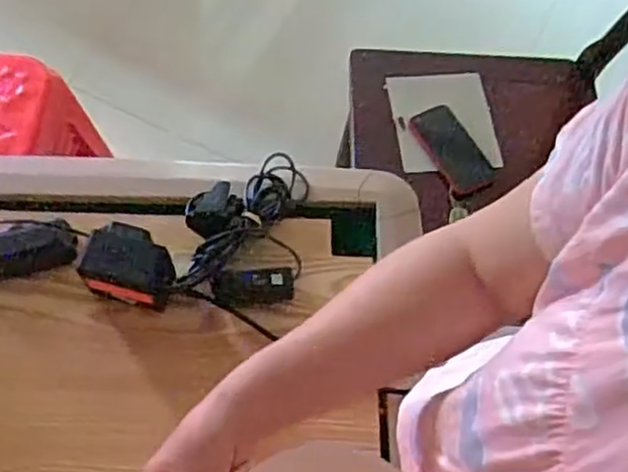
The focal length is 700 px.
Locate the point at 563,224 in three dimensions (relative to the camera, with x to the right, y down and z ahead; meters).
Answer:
(0.125, -0.006, 0.372)

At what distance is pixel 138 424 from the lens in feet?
2.078

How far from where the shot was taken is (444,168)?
3.823ft

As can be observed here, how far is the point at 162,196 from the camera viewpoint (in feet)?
2.460

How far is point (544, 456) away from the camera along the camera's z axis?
34.6 centimetres

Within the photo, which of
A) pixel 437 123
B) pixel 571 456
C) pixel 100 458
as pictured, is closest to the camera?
pixel 571 456

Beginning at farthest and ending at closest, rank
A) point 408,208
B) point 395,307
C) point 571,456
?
1. point 408,208
2. point 395,307
3. point 571,456

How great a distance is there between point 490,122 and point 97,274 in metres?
0.773

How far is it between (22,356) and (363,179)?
15.63 inches

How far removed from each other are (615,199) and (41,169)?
611mm

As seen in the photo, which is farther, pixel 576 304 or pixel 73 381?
pixel 73 381

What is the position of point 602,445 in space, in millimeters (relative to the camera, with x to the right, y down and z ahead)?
(123, 90, 317)

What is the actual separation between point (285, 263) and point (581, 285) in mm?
356

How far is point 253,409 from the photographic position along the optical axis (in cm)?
47.5

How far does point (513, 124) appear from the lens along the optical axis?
119.4cm

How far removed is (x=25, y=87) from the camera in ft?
3.346

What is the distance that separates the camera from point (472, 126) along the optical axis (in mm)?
1192

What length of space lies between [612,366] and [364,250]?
425 millimetres

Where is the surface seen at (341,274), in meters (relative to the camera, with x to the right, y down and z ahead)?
(0.025, 0.038, 0.706)

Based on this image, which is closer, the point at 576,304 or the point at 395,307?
the point at 576,304

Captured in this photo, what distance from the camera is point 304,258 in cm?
70.5

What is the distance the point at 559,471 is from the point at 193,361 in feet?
1.304

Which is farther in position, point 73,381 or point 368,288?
point 73,381
